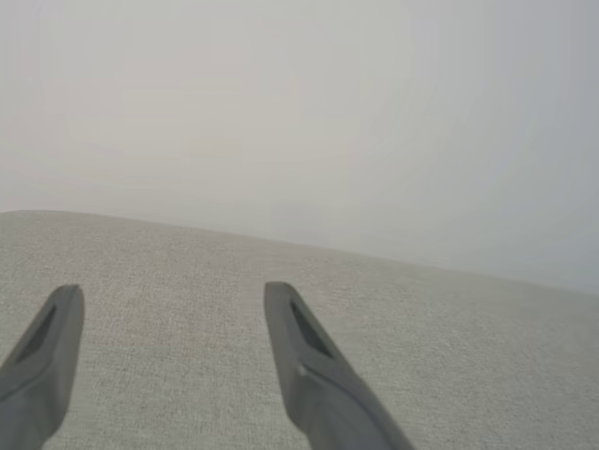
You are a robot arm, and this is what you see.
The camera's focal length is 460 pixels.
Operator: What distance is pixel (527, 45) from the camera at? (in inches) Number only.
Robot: 25.9
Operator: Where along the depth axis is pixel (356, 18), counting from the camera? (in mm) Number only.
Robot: 608
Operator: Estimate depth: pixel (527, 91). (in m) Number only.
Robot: 0.687
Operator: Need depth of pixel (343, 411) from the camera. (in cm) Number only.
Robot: 7.3
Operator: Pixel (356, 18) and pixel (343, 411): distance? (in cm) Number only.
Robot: 61.2
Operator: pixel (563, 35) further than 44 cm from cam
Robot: Yes.
